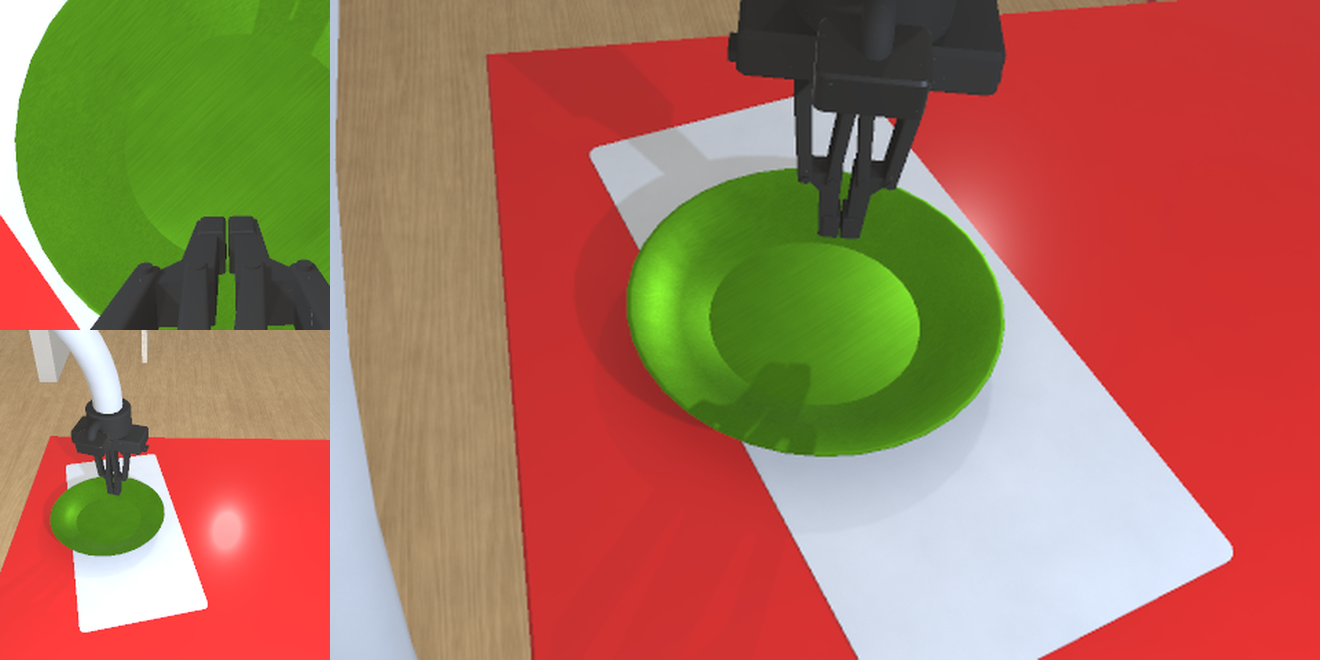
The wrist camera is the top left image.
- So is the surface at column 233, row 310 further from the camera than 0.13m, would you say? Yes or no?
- Yes
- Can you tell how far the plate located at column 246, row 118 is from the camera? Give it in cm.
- Around 20.0cm
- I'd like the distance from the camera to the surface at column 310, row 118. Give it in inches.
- Around 7.6in
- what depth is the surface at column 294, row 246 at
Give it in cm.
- Around 21.2cm
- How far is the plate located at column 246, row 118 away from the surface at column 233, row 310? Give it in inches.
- Around 4.2in
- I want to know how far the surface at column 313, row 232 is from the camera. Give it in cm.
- Around 20.8cm
